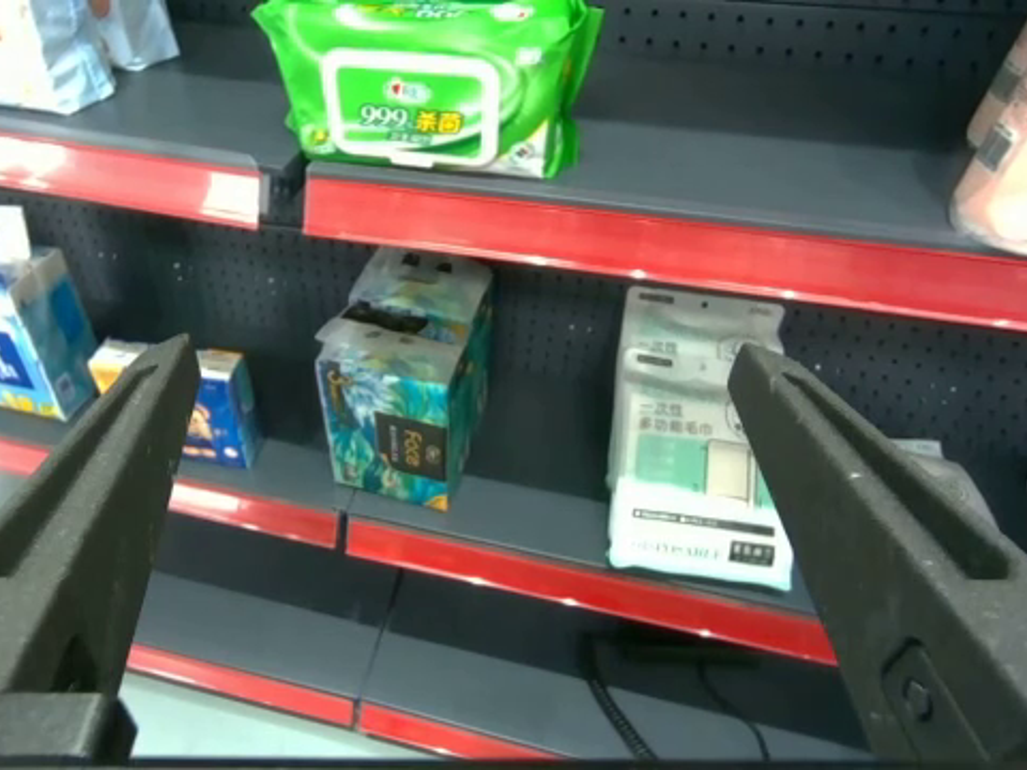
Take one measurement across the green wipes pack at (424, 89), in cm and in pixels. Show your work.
Real size ≈ 19.0 cm
Opposite edges: (285, 89), (578, 89)
Apparent size = 578 - 285 = 293 px
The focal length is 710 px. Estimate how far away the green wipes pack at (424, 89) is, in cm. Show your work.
Distance from the camera = focal length · real size / apparent size = 710 · 19.0 / 293 = 46.0 cm
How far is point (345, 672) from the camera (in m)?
0.960
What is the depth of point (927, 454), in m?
0.759
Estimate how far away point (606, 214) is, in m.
0.445
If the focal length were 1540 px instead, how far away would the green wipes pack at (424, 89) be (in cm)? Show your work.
Distance from the camera = focal length · real size / apparent size = 1540 · 19.0 / 293 = 99.9 cm
